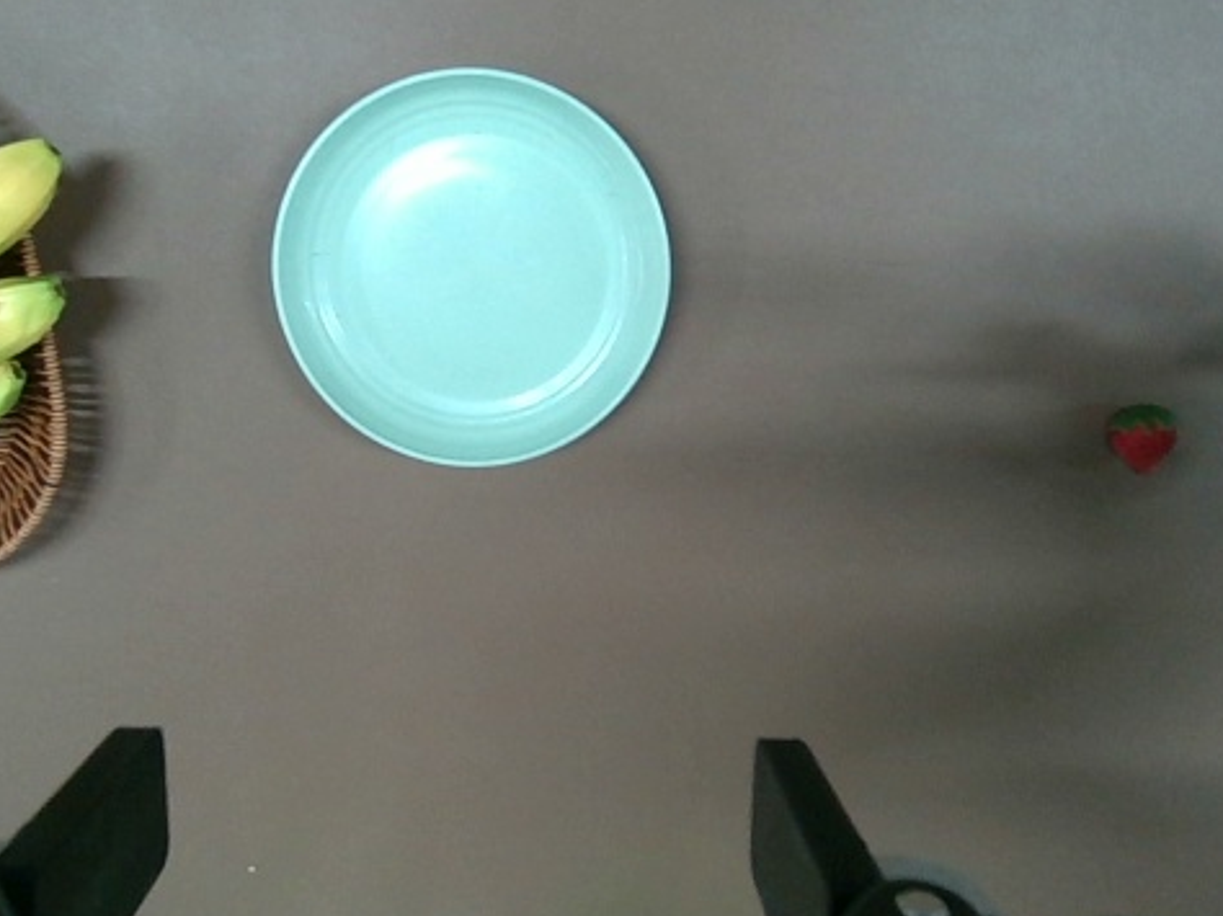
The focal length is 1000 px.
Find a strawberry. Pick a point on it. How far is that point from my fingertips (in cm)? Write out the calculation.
Where the fingertips would meet: at (461, 794), depth ≈ 16.4 cm
Strawberry: at (1144, 429), depth ≈ 52.9 cm
Ahead = object depth - fingertip depth = 52.9 - 16.4 = 36.5 cm
Right of the fingertips ≈ 34.1 cm
Down from the fingertips ≈ -5.5 cm
Distance = √(ahead² + right² + down²) = √(36.5² + 34.1² + (-5.5)²) = 50.3 cm
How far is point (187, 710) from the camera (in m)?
0.592
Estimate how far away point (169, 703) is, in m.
0.591
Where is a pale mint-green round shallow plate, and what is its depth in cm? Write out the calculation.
Location: (473, 264)
Opposite edges: (274, 268), (669, 268)
Size in pixels = 669 - 274 = 395 px
Physical size ≈ 19.8 cm
Distance from the camera = focal length × physical size / size in pixels = 1000 × 19.8 / 395 = 50.1 cm
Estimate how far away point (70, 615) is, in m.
0.576
